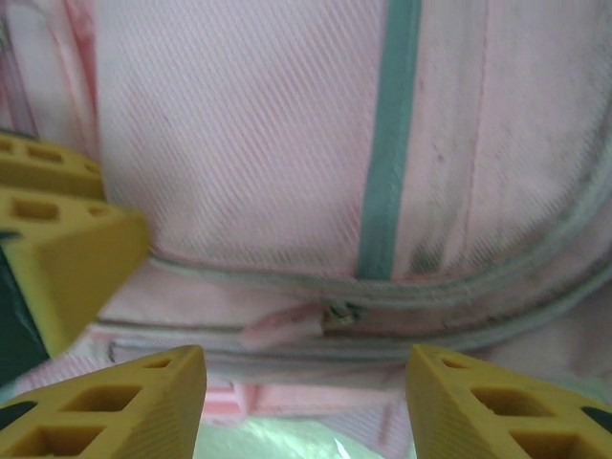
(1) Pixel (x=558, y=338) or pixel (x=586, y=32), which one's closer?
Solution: Pixel (x=586, y=32).
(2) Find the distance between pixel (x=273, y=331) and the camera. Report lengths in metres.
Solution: 0.120 m.
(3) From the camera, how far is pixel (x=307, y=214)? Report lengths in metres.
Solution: 0.108 m.
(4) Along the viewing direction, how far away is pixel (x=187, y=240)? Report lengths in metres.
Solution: 0.115 m.
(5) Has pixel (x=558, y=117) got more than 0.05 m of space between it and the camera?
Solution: Yes.
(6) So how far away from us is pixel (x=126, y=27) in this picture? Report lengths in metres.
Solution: 0.109 m.
